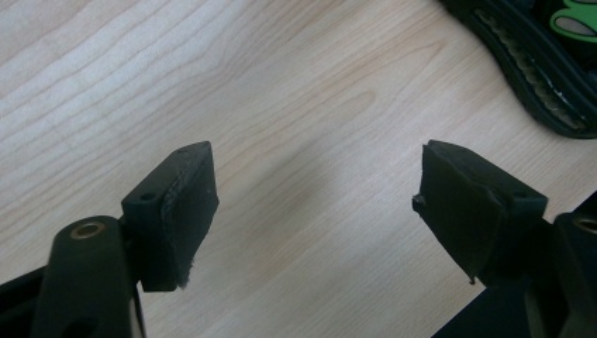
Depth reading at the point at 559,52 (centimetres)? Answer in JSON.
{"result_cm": 14}
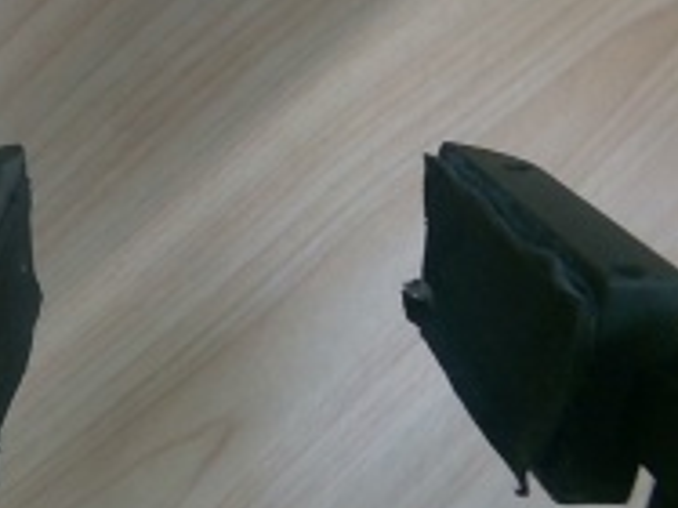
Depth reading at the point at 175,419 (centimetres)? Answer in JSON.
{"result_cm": 15}
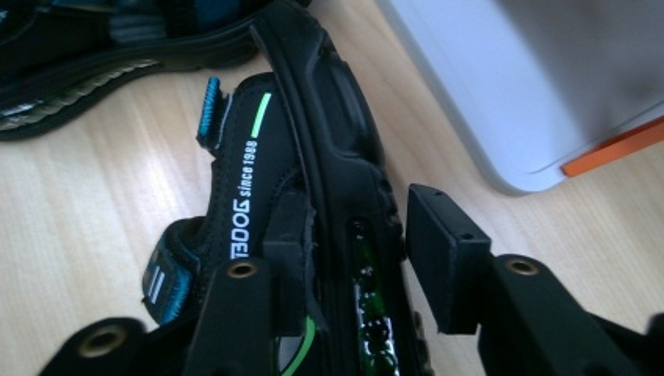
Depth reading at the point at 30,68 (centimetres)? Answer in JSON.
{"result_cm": 14}
